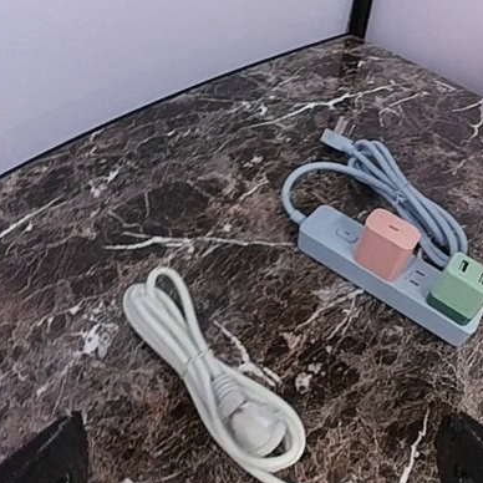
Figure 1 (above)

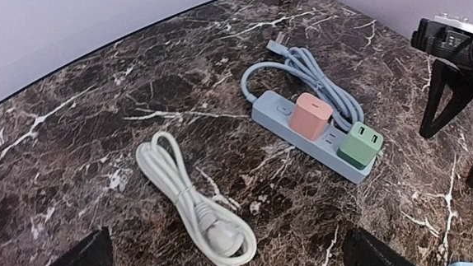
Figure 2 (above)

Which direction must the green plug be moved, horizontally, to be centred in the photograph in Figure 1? left
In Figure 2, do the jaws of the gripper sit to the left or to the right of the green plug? left
